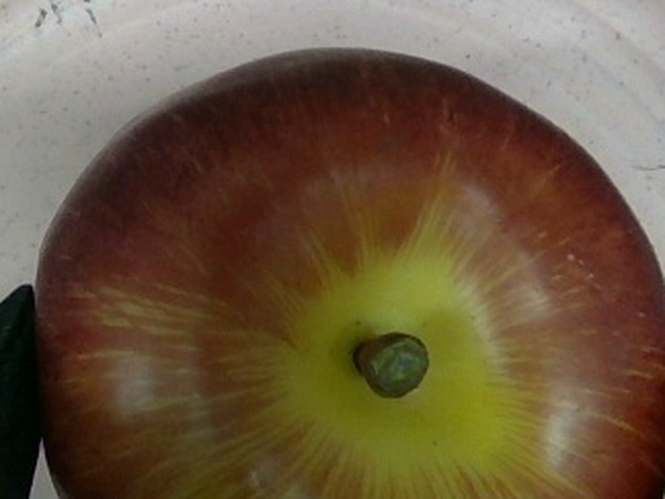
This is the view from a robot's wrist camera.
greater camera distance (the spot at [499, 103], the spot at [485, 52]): the spot at [485, 52]
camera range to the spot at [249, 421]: 3.1 inches
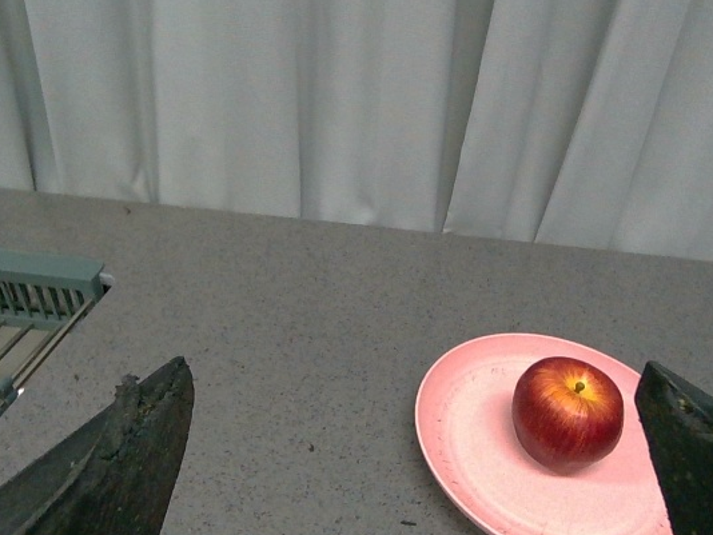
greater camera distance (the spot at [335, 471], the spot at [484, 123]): the spot at [484, 123]
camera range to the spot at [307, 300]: 23.4 inches
